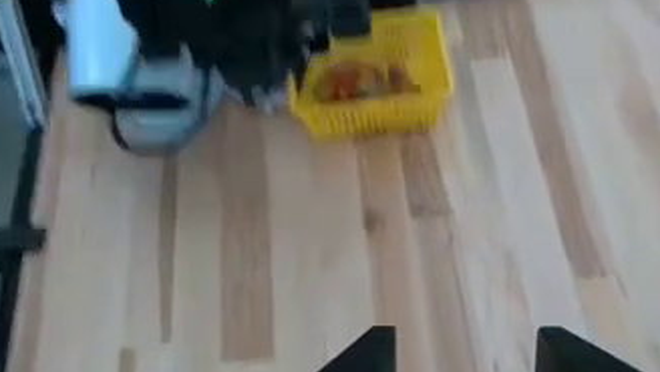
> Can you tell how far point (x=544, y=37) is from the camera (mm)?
About 703 mm
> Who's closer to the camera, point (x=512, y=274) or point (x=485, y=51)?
Point (x=512, y=274)
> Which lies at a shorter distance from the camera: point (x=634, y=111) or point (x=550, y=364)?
Point (x=550, y=364)
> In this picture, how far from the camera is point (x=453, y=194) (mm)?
About 611 mm
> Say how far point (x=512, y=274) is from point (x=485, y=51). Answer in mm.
About 266 mm
